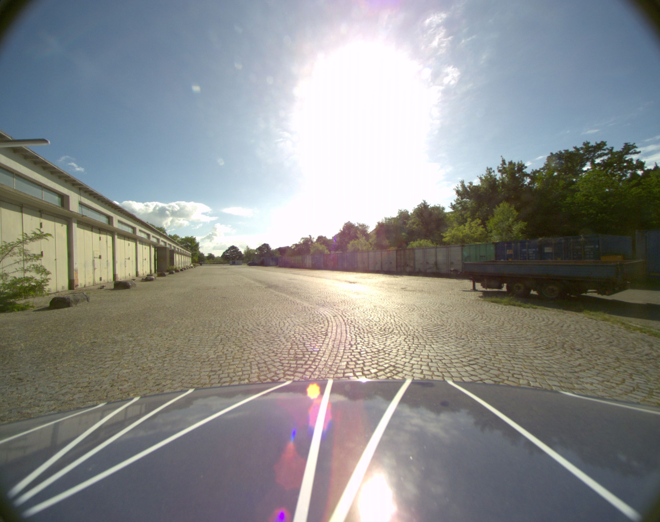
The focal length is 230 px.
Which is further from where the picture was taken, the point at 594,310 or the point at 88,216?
the point at 88,216

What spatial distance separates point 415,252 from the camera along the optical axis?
22747 mm

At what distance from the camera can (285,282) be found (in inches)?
708

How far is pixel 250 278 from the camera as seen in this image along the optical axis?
23071mm

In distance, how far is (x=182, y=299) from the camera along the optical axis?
10218 mm

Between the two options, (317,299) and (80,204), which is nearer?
(317,299)

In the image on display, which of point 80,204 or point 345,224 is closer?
point 80,204

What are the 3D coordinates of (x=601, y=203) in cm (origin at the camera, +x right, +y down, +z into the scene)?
(3192, -707, 2738)

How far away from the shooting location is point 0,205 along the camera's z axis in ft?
26.1

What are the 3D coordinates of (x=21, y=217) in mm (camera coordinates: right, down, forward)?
(-11853, -1745, 8854)

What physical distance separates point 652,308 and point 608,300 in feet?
4.27

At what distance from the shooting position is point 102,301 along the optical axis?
9.51 metres

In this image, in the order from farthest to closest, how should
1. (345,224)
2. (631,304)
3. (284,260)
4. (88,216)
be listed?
(345,224) → (284,260) → (88,216) → (631,304)

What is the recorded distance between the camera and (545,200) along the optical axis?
27.9 metres

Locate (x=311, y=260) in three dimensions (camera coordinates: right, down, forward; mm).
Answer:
(-3922, -624, 45230)

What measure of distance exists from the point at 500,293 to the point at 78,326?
14.8 meters

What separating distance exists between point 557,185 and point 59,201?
4828cm

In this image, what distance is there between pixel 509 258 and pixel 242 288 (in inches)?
706

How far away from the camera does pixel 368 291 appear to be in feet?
40.8

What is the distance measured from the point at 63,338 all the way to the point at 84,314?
2.91m

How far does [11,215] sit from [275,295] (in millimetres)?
10060

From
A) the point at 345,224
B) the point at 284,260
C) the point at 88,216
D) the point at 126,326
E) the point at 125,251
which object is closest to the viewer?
the point at 126,326

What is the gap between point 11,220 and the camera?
27.7ft
